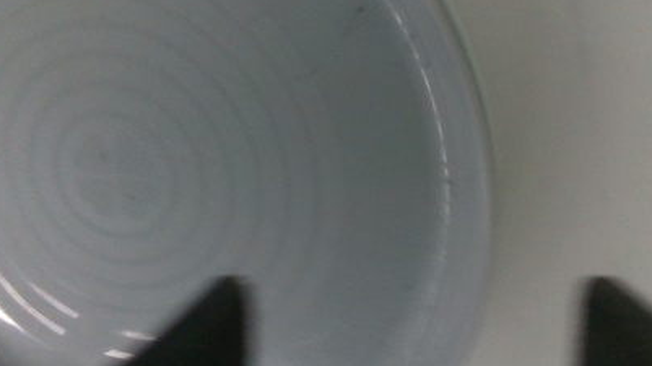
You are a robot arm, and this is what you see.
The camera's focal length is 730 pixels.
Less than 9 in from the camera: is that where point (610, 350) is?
Yes

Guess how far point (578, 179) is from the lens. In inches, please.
It's 6.5 in away.

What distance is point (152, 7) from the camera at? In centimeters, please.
Looks like 17.3 cm.

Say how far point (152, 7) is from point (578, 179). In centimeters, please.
That's roughly 10.6 cm.

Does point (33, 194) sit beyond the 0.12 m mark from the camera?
Yes

